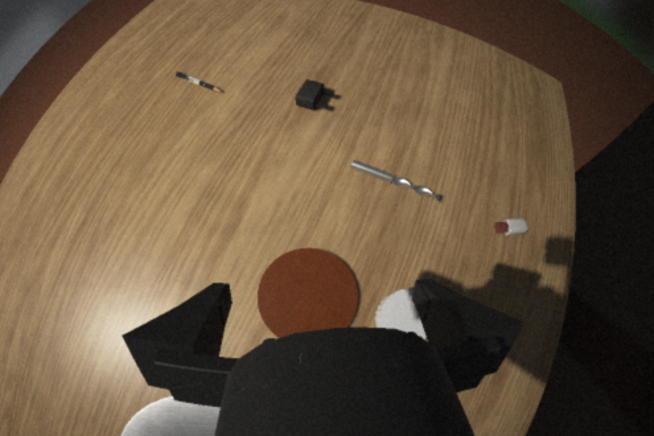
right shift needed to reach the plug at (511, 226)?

yes

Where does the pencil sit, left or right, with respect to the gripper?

left

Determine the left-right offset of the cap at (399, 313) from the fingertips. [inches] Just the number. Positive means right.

+3.0

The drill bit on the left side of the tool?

no

